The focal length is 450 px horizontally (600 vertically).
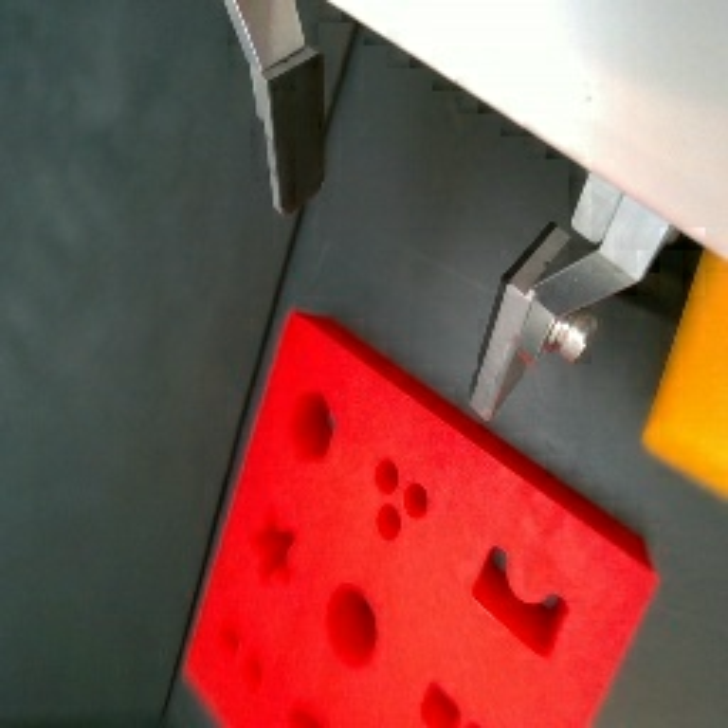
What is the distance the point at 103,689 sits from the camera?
15.46 inches

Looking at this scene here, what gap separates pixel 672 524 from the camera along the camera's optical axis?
23.9 cm

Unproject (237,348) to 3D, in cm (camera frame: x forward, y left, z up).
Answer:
(35.5, 9.4, 1.1)

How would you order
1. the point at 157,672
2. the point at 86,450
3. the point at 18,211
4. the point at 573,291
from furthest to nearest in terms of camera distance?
the point at 157,672 → the point at 86,450 → the point at 18,211 → the point at 573,291

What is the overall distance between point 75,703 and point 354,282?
36.8 centimetres

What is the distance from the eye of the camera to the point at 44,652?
367mm

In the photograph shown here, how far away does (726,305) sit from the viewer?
16.7 cm

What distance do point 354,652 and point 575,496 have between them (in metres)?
0.15

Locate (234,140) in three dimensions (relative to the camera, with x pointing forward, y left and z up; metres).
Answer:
(0.316, 0.086, 0.121)

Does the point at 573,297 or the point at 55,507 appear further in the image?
the point at 55,507

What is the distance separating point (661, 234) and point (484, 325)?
0.20 metres

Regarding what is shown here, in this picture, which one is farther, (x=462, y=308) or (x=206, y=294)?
(x=206, y=294)

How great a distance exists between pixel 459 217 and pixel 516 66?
0.23 metres

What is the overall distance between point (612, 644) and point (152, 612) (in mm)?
358

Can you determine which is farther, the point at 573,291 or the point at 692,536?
the point at 692,536

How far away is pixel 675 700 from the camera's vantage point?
0.781 feet

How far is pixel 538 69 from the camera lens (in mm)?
69

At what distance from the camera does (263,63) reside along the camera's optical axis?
143 mm

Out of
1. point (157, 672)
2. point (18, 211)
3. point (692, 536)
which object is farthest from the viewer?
point (157, 672)

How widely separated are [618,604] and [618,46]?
207 millimetres

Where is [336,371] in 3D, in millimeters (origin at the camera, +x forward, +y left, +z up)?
(278, 12, -2)

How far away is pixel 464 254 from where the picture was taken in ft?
0.96

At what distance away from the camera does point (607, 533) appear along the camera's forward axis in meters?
0.22
